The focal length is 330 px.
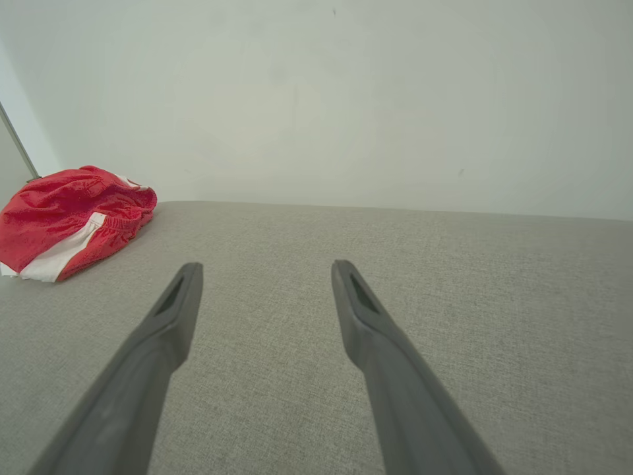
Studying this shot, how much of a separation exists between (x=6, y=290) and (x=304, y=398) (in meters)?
0.451

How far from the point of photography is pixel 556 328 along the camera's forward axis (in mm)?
220

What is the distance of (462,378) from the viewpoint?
19.5cm

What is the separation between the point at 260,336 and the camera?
24.2 cm

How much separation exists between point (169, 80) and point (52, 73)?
16.13 inches

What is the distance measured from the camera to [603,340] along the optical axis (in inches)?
8.19

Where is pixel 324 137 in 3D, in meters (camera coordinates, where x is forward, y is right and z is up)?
(0.598, 0.013, 0.178)

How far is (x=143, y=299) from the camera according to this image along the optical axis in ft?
0.993

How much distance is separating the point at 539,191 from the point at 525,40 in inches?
8.01

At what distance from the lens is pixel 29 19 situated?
0.734 metres

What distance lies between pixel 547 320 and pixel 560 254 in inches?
3.60

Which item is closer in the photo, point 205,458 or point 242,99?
point 205,458

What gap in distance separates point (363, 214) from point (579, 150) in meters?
0.310

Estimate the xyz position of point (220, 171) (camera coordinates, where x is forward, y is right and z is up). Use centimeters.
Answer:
(72.3, -21.7, 15.0)

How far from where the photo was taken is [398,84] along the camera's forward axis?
0.519 m

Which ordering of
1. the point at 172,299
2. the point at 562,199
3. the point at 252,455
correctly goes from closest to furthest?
the point at 172,299
the point at 252,455
the point at 562,199

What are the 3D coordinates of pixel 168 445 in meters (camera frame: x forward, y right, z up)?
(0.180, -0.091, -0.129)

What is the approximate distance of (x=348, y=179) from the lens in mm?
618

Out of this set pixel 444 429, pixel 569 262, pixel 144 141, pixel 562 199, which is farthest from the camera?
pixel 144 141

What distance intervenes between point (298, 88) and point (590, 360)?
0.539 metres

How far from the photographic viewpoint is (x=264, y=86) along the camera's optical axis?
59.8cm

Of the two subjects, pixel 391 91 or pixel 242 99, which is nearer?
pixel 391 91

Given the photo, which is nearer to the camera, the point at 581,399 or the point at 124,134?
the point at 581,399
